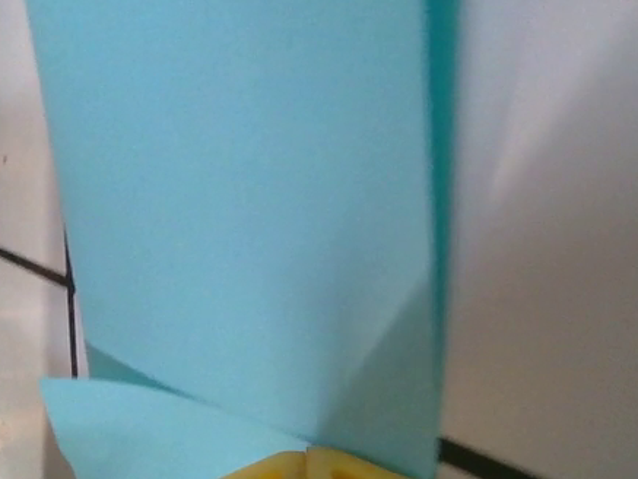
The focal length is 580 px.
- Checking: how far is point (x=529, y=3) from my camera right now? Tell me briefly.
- Relative to the camera, point (x=529, y=3) sits at a depth of 65 mm.
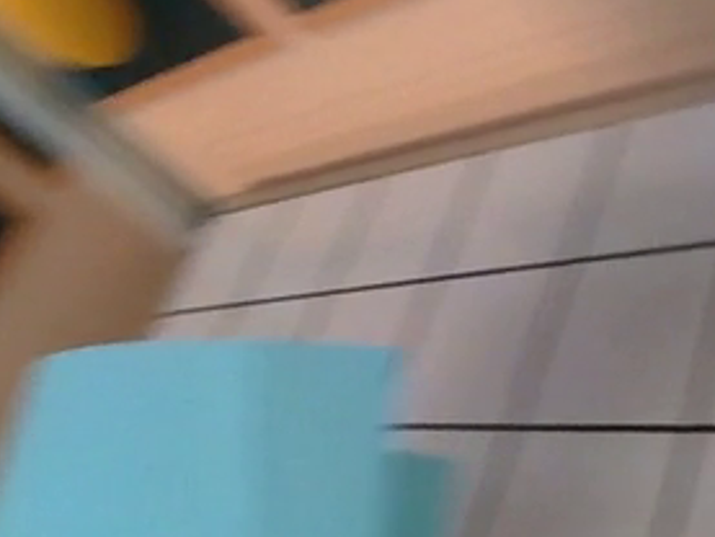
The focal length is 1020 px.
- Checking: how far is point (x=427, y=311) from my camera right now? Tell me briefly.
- Relative to the camera, point (x=427, y=311) sits at a depth of 602 mm.
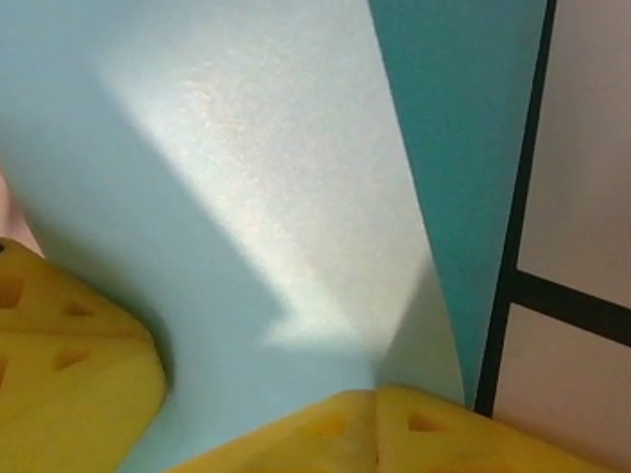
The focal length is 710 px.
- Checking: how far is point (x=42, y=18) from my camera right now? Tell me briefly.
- Relative to the camera, point (x=42, y=18) sits at a depth of 89 mm.
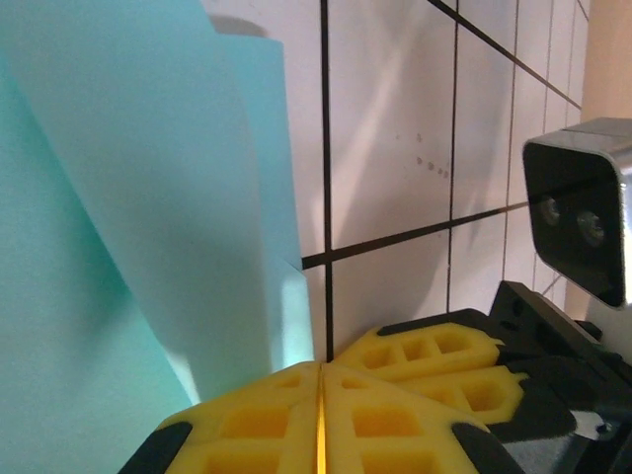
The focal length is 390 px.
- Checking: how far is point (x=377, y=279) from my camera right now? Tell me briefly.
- Relative to the camera, point (x=377, y=279) sits at a depth of 153 mm.
